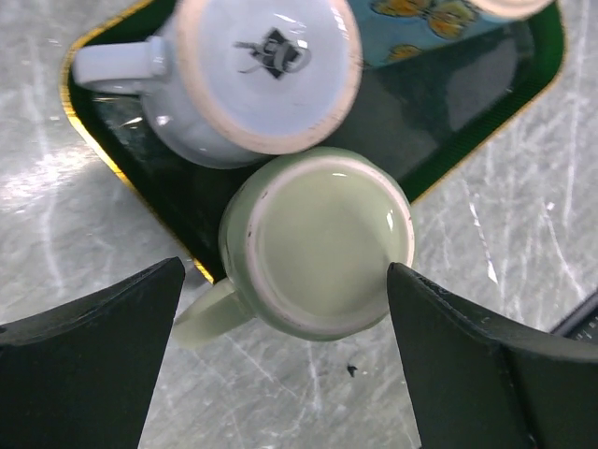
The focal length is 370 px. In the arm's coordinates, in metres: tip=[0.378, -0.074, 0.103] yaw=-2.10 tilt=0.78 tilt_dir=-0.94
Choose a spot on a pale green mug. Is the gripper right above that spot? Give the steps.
Pale green mug: at (314, 228)
Spot straight below the gripper: (283, 270)
Offset right in the image ≈ 0.010 m
Offset up in the image ≈ 0.018 m
Image right, in the arm's axes = (cos(yaw), sin(yaw)) = (cos(-2.10), sin(-2.10)) = (-0.505, -0.863)
Image up, in the arm's axes = (-sin(yaw), cos(yaw)) = (0.863, -0.505)
Move = offset right · image right + offset up · image up = 0.010 · (-0.505, -0.863) + 0.018 · (0.863, -0.505) = (0.010, -0.018) m
Target = tip + move = (0.378, -0.074) + (0.010, -0.018) = (0.388, -0.092) m
Distance to move = √(0.010² + (-0.018)²) = 0.021 m
Lined up (within 0.02 m)? 0.021 ≥ 0.02, so no
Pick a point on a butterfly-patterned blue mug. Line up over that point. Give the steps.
Butterfly-patterned blue mug: at (399, 30)
Spot straight below the gripper: (283, 270)
Offset right in the image ≈ 0.062 m
Offset up in the image ≈ 0.104 m
Image right, in the arm's axes = (cos(yaw), sin(yaw)) = (cos(-2.10), sin(-2.10)) = (-0.505, -0.863)
Image up, in the arm's axes = (-sin(yaw), cos(yaw)) = (0.863, -0.505)
Move = offset right · image right + offset up · image up = 0.062 · (-0.505, -0.863) + 0.104 · (0.863, -0.505) = (0.058, -0.106) m
Target = tip + move = (0.378, -0.074) + (0.058, -0.106) = (0.436, -0.180) m
Distance to move = √(0.058² + (-0.106)²) = 0.121 m
Already lined up (within 0.02 m)? 0.121 ≥ 0.02, so no
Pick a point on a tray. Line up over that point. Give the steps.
Tray: at (426, 109)
Spot straight below the gripper: (283, 270)
Offset right in the image ≈ 0.140 m
Offset up in the image ≈ 0.081 m
Image right, in the arm's axes = (cos(yaw), sin(yaw)) = (cos(-2.10), sin(-2.10)) = (-0.505, -0.863)
Image up, in the arm's axes = (-sin(yaw), cos(yaw)) = (0.863, -0.505)
Move = offset right · image right + offset up · image up = 0.140 · (-0.505, -0.863) + 0.081 · (0.863, -0.505) = (-0.001, -0.162) m
Target = tip + move = (0.378, -0.074) + (-0.001, -0.162) = (0.377, -0.236) m
Distance to move = √((-0.001)² + (-0.162)²) = 0.162 m
Already lined up (within 0.02 m)? 0.162 ≥ 0.02, so no
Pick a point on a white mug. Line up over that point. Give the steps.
White mug: at (244, 81)
Spot straight below the gripper: (283, 270)
Offset right in the image ≈ -0.016 m
Offset up in the image ≈ 0.071 m
Image right, in the arm's axes = (cos(yaw), sin(yaw)) = (cos(-2.10), sin(-2.10)) = (-0.505, -0.863)
Image up, in the arm's axes = (-sin(yaw), cos(yaw)) = (0.863, -0.505)
Move = offset right · image right + offset up · image up = -0.016 · (-0.505, -0.863) + 0.071 · (0.863, -0.505) = (0.069, -0.022) m
Target = tip + move = (0.378, -0.074) + (0.069, -0.022) = (0.447, -0.096) m
Distance to move = √(0.069² + (-0.022)²) = 0.072 m
Already lined up (within 0.02 m)? 0.072 ≥ 0.02, so no
